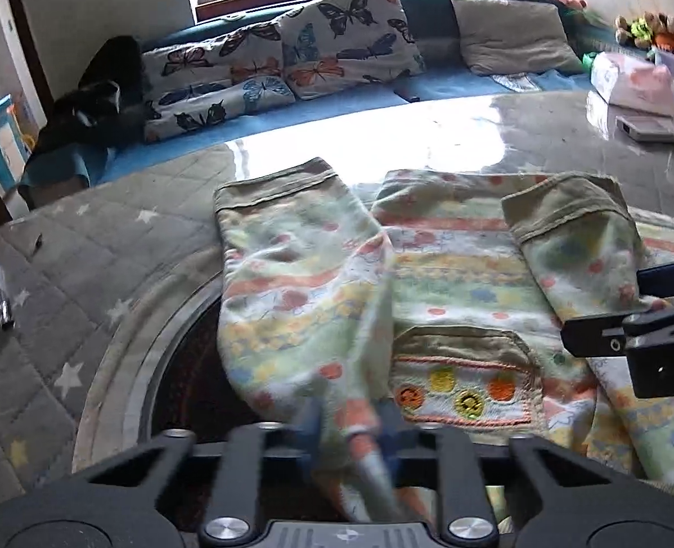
| camera depth of the spot at (270, 127) | 132.7 cm |
| more distant: the spot at (479, 377) or the spot at (454, 22) | the spot at (454, 22) |
| the spot at (479, 27) depth | 163.0 cm |
| the spot at (270, 127) ↔ the spot at (251, 305) distance | 122.3 cm |
| sensor-to-spot at (106, 320) distance | 25.2 cm |
| estimated depth of the spot at (587, 374) | 17.4 cm |
| true distance the spot at (454, 22) to the spot at (587, 374) | 199.3 cm |
